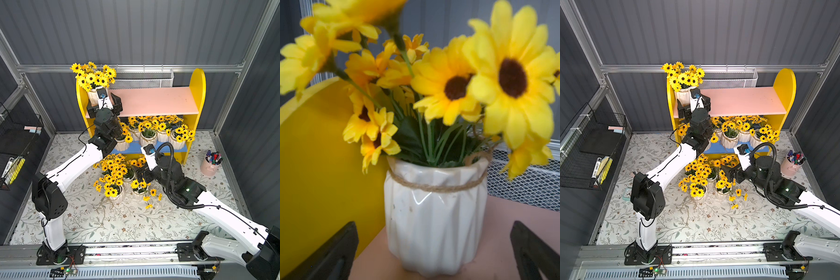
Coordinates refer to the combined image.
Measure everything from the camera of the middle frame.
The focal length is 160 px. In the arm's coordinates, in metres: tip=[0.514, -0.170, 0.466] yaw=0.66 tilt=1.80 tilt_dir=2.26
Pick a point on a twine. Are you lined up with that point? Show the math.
Twine: pixel (435, 188)
Where the gripper would land, going straight down: (433, 228)
Error right in the picture ≈ -0.001 m
Error up in the picture ≈ 0.007 m
Picture right, in the arm's axes = (cos(yaw), sin(yaw)) = (cos(0.66), sin(0.66)) = (0.790, 0.613)
Picture up, in the arm's axes = (-sin(yaw), cos(yaw)) = (-0.613, 0.790)
Move = error right · picture right + error up · picture up = -0.001 · (0.790, 0.613) + 0.007 · (-0.613, 0.790) = (-0.005, 0.005) m
New position = tip + move = (0.514, -0.170) + (-0.005, 0.005) = (0.509, -0.165) m
Distance to move = √((-0.005)² + 0.005²) = 0.007 m
Lined up (within 0.02 m)? 0.007 < 0.02, so yes
